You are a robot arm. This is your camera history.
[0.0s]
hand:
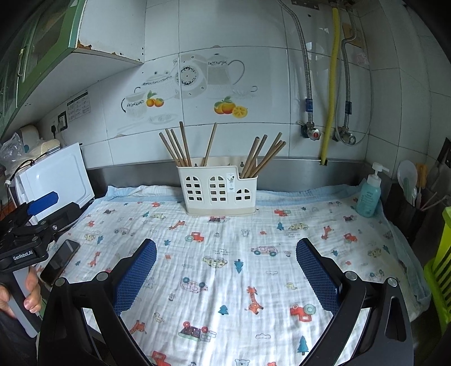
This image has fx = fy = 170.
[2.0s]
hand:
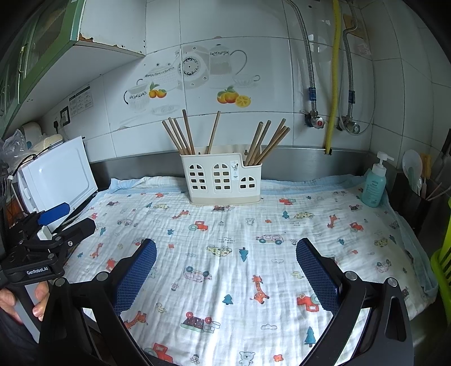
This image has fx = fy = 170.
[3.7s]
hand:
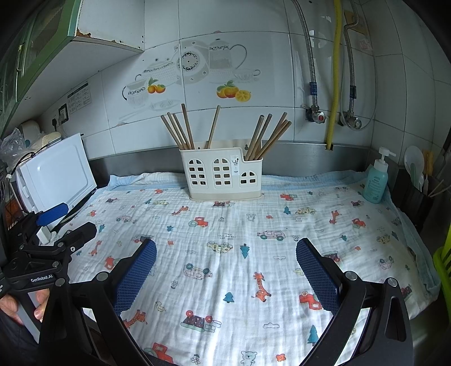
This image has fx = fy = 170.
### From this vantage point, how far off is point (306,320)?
approximately 6.9 inches

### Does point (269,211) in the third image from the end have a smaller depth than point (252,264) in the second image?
no

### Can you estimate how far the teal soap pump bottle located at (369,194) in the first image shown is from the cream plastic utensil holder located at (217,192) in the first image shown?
approximately 17.3 inches

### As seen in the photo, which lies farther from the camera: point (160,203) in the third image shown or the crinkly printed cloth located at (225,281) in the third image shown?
point (160,203) in the third image shown

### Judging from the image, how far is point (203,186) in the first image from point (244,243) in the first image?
approximately 6.7 inches

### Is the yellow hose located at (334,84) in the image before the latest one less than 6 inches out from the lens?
no

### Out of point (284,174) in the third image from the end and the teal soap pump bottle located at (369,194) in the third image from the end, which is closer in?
the teal soap pump bottle located at (369,194) in the third image from the end

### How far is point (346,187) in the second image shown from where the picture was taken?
approximately 18.9 inches

